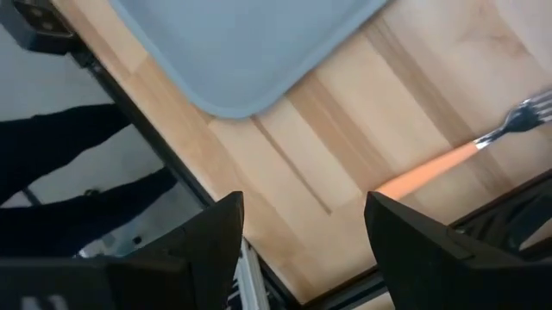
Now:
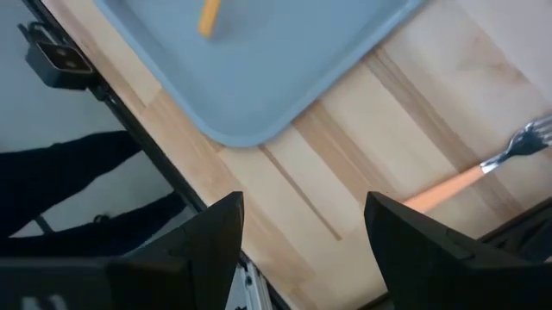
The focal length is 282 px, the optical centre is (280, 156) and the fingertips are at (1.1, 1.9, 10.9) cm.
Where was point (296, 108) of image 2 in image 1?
[289, 78]
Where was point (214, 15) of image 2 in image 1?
out of view
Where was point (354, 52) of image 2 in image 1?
[352, 20]
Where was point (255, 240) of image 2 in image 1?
[248, 215]
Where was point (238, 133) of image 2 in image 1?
[229, 105]
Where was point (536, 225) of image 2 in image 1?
[525, 201]
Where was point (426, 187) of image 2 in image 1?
[420, 162]
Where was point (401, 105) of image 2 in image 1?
[398, 78]
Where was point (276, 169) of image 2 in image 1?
[267, 141]
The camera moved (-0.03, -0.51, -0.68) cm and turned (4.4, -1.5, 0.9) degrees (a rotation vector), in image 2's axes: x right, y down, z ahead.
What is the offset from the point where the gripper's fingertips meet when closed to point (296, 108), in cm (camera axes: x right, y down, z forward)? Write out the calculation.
In image 1: (289, 78)
Lens distortion: small
Corrected for the turn = (289, 78) rotated by (-4.4, 1.5, -0.9) degrees = (295, 101)
Parallax in y = 101 − 108 = -7 px, too small to triangulate
Estimated depth ≈ 26.7 cm
Right of the camera = (x − centre x) × depth / focal length = (296 − 280) × 26.7 / 282 = 1.5 cm
Down from the camera = (y − centre y) × depth / focal length = (108 − 156) × 26.7 / 282 = -4.5 cm
From the fingertips = (right, down, depth) − fingertips = (1.5, -4.5, 26.7) − (1.1, 1.9, 10.9) = (0.4, -6.4, 15.8) cm
Between the fingers? no
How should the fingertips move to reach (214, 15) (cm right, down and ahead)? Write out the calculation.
In image 1: out of view, so can't triangulate
Estimated depth ≈ 28.4 cm
Right of the camera = (x − centre x) × depth / focal length = (214 − 280) × 28.4 / 282 = -6.6 cm
Down from the camera = (y − centre y) × depth / focal length = (15 − 156) × 28.4 / 282 = -14.2 cm
From the fingertips = (right, down, depth) − fingertips = (-6.6, -14.2, 28.4) − (1.1, 1.9, 10.9) = (-7.7, -16.1, 17.5) cm
Between the fingers? no
